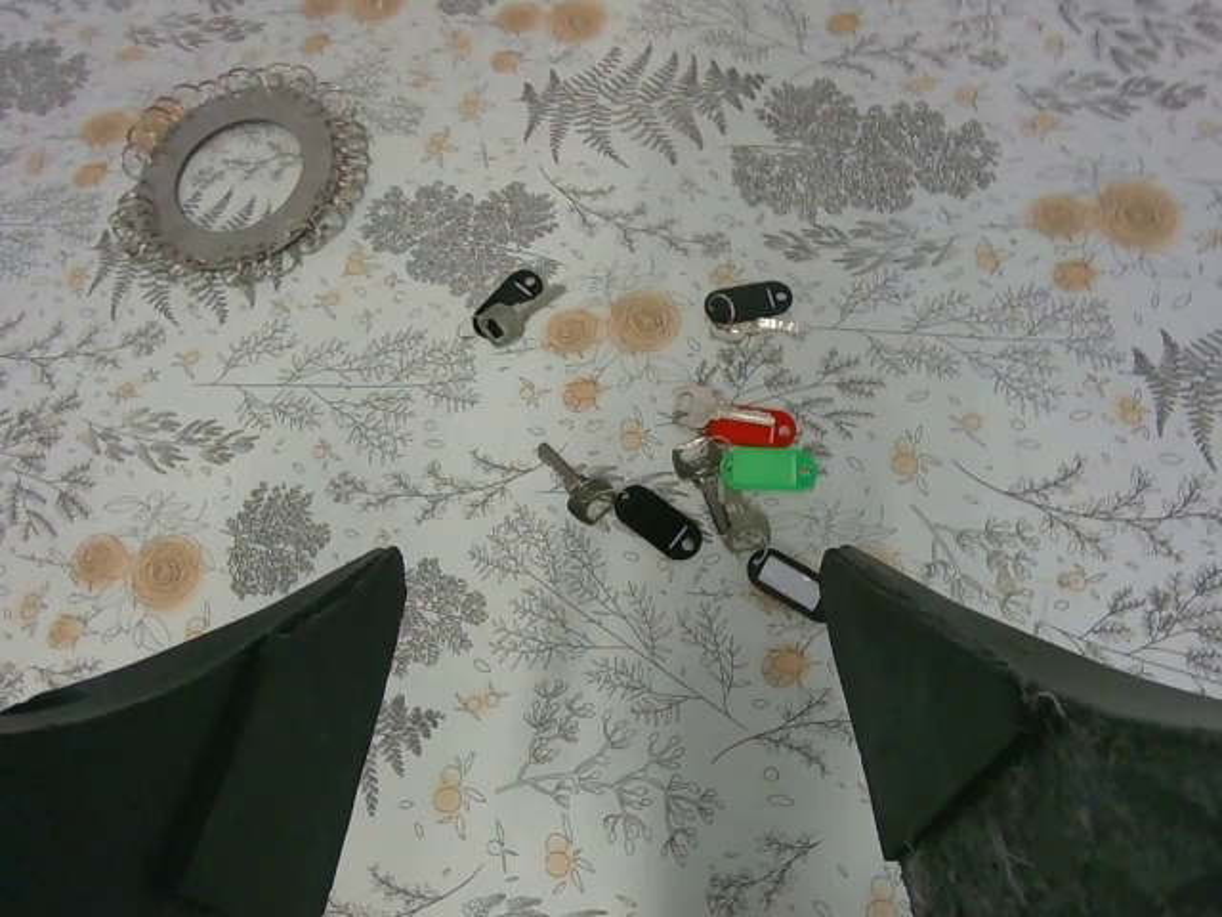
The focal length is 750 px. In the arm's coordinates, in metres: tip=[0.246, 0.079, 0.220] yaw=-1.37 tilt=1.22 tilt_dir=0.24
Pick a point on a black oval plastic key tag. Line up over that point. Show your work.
Black oval plastic key tag: at (642, 511)
Spot straight below the gripper: (666, 660)
Gap right in the image ≈ -0.011 m
Gap up in the image ≈ 0.073 m
Image right, in the arm's axes = (cos(yaw), sin(yaw)) = (cos(-1.37), sin(-1.37)) = (0.199, -0.980)
Image up, in the arm's axes = (-sin(yaw), cos(yaw)) = (0.980, 0.199)
Move = gap right * image right + gap up * image up = -0.011 * (0.199, -0.980) + 0.073 * (0.980, 0.199) = (0.069, 0.025) m
Goal = tip + move = (0.246, 0.079) + (0.069, 0.025) = (0.315, 0.104) m
Distance to move = sqrt(0.069^2 + 0.025^2) = 0.073 m
Lined up before the move (within 0.02 m)? 0.073 >= 0.02, so no
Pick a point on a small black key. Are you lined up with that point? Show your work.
Small black key: at (757, 300)
Spot straight below the gripper: (666, 660)
Gap right in the image ≈ 0.053 m
Gap up in the image ≈ 0.191 m
Image right, in the arm's axes = (cos(yaw), sin(yaw)) = (cos(-1.37), sin(-1.37)) = (0.199, -0.980)
Image up, in the arm's axes = (-sin(yaw), cos(yaw)) = (0.980, 0.199)
Move = gap right * image right + gap up * image up = 0.053 * (0.199, -0.980) + 0.191 * (0.980, 0.199) = (0.198, -0.014) m
Goal = tip + move = (0.246, 0.079) + (0.198, -0.014) = (0.444, 0.065) m
Distance to move = sqrt(0.198^2 + (-0.014)^2) = 0.198 m
Lined up (within 0.02 m)? 0.198 >= 0.02, so no
